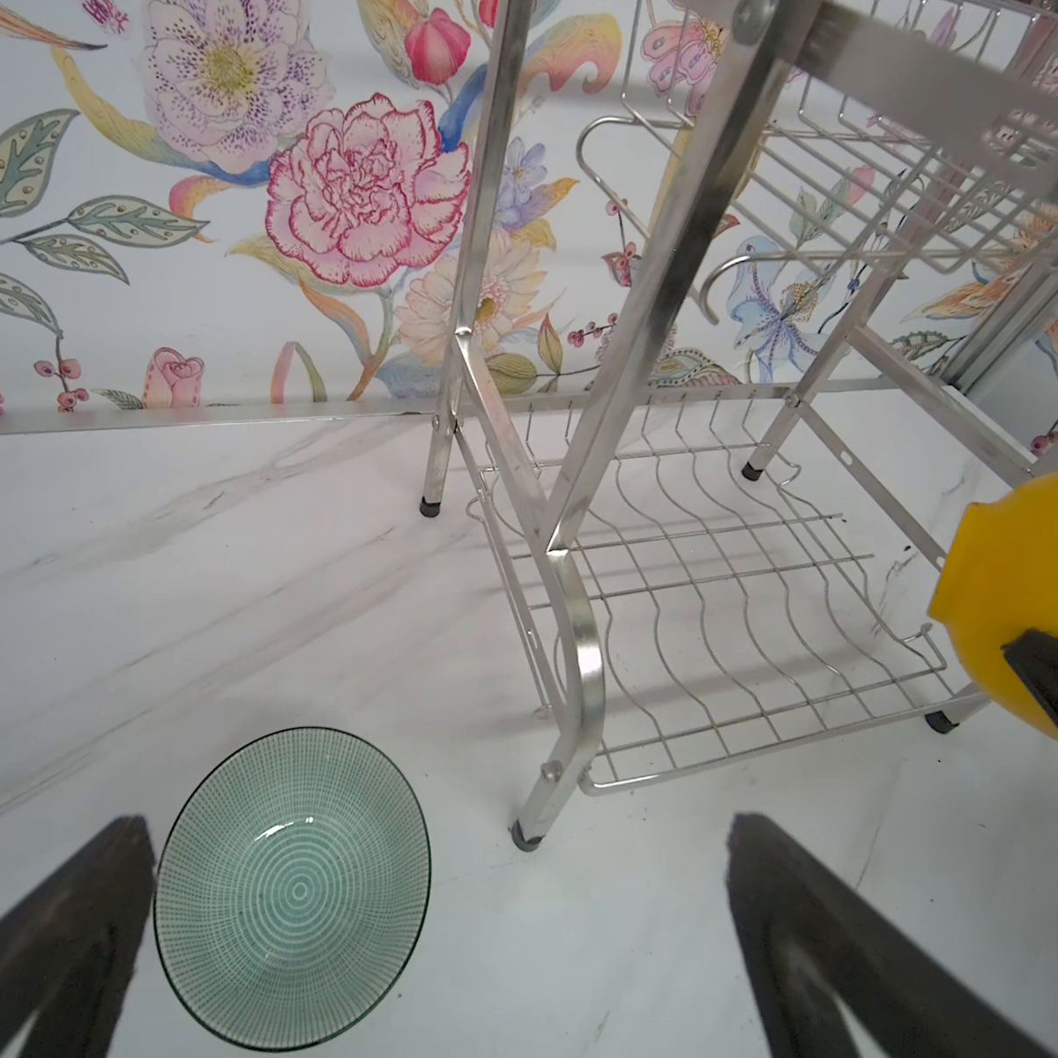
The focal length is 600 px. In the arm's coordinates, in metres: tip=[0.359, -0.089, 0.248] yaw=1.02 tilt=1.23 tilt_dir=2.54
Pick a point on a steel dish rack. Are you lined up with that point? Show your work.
Steel dish rack: at (646, 531)
Going straight down, the gripper lands at: (379, 1009)
Gap right in the image ≈ 0.206 m
Gap up in the image ≈ 0.298 m
Image right, in the arm's axes = (cos(yaw), sin(yaw)) = (cos(1.02), sin(1.02)) = (0.523, 0.852)
Image up, in the arm's axes = (-sin(yaw), cos(yaw)) = (-0.852, 0.523)
Move = gap right × image right + gap up × image up = 0.206 × (0.523, 0.852) + 0.298 × (-0.852, 0.523) = (-0.146, 0.331) m
Goal = tip + move = (0.359, -0.089) + (-0.146, 0.331) = (0.213, 0.242) m
Distance to move = √((-0.146)² + 0.331²) = 0.362 m
Lined up (within 0.02 m)? 0.362 ≥ 0.02, so no
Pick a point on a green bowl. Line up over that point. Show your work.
Green bowl: at (294, 879)
Going straight down, the gripper lands at: (379, 1009)
Gap right in the image ≈ -0.042 m
Gap up in the image ≈ 0.051 m
Image right, in the arm's axes = (cos(yaw), sin(yaw)) = (cos(1.02), sin(1.02)) = (0.523, 0.852)
Image up, in the arm's axes = (-sin(yaw), cos(yaw)) = (-0.852, 0.523)
Move = gap right × image right + gap up × image up = -0.042 × (0.523, 0.852) + 0.051 × (-0.852, 0.523) = (-0.065, -0.009) m
Goal = tip + move = (0.359, -0.089) + (-0.065, -0.009) = (0.294, -0.098) m
Distance to move = √((-0.065)² + (-0.009)²) = 0.066 m
Already lined up (within 0.02 m)? 0.066 ≥ 0.02, so no
